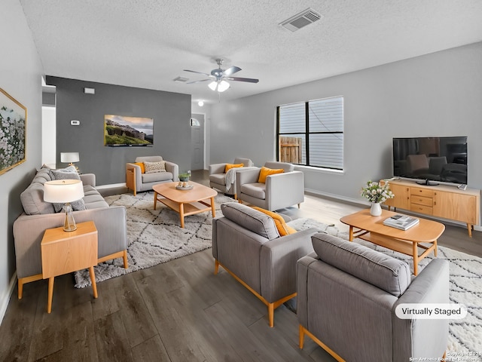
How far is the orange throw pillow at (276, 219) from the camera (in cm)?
210.4
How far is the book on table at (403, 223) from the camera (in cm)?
278.3
